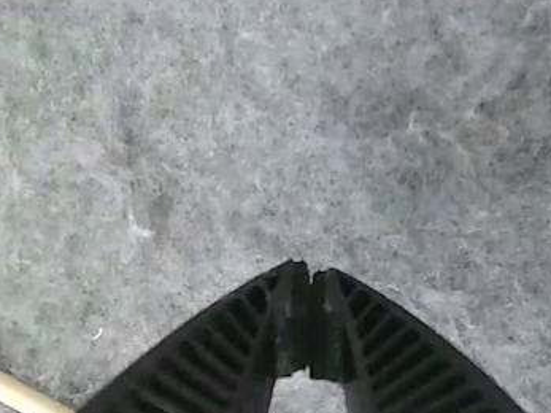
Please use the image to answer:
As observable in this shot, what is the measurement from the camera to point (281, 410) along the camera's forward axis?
0.520ft

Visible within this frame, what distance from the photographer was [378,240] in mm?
146

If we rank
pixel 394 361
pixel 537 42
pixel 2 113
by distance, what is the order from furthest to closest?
pixel 2 113 → pixel 537 42 → pixel 394 361

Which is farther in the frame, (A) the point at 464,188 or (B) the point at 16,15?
(B) the point at 16,15

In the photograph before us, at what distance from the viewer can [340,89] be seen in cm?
14.5

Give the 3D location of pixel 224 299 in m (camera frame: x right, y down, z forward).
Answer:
(-0.008, 0.015, 0.118)

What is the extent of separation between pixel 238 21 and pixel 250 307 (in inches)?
2.54

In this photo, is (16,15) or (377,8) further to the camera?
(16,15)

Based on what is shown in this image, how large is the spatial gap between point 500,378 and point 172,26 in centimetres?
10.1

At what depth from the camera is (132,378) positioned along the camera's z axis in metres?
0.100

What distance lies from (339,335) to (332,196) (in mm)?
41

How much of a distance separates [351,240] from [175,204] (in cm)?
4.0

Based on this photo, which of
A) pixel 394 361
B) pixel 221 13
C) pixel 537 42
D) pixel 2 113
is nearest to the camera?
pixel 394 361

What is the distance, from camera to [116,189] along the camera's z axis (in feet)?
0.543

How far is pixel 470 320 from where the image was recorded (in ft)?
0.465

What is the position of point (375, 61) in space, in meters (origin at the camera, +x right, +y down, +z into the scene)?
(0.020, -0.029, 0.142)

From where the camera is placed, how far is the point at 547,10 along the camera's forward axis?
0.425 feet

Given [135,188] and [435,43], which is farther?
[135,188]

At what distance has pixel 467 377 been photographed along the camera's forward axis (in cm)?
9.8

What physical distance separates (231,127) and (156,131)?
17 millimetres

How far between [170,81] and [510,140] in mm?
73

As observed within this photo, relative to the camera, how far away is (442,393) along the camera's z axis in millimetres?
97

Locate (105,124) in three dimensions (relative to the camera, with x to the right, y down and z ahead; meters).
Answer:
(-0.037, -0.018, 0.164)
